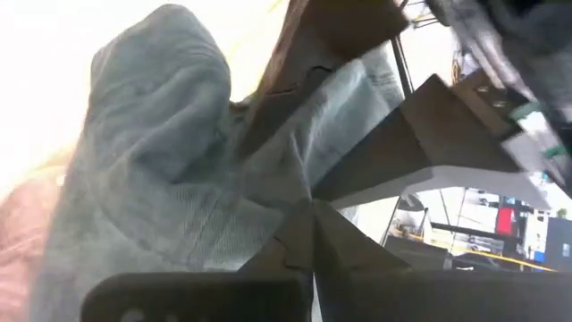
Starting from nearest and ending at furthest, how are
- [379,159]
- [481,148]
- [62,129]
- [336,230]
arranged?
[336,230] → [481,148] → [379,159] → [62,129]

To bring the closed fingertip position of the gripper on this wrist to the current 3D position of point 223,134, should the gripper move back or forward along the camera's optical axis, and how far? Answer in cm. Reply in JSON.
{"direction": "forward", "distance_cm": 2.3}

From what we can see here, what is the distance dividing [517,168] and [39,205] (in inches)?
9.20

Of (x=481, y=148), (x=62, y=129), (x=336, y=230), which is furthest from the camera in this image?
(x=62, y=129)

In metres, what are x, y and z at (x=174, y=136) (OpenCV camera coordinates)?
(-0.046, -0.011, 0.123)

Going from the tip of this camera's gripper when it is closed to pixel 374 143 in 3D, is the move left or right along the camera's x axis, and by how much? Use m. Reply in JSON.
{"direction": "right", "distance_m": 0.029}

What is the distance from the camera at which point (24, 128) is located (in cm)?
16.2

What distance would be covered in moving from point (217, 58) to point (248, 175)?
0.057 meters

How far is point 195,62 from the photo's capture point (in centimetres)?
13.2

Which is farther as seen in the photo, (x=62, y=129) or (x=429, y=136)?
(x=62, y=129)

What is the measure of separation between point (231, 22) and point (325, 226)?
0.775 feet

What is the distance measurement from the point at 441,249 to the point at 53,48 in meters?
2.478

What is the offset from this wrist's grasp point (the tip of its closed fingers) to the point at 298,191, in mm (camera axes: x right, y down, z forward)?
(-4, -6, 17)

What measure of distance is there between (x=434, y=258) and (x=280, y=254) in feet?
7.919

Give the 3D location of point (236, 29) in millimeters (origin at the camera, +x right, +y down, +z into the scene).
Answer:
(-43, -122, 263)

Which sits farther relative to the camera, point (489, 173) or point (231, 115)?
point (231, 115)

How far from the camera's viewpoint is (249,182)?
12.7 centimetres

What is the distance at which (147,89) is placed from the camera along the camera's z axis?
13.6 cm

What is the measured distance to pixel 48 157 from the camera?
171 mm

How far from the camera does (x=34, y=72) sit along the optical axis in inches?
6.43

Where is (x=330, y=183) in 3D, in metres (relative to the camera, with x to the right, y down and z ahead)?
(0.021, 0.010, 0.131)

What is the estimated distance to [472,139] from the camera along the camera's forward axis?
0.335 ft

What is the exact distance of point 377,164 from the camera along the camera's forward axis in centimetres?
12.0

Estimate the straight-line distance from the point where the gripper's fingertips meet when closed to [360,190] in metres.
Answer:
0.024

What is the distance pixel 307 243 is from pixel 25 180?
7.08 inches

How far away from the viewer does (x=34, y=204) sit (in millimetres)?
166

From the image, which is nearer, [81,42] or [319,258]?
[319,258]
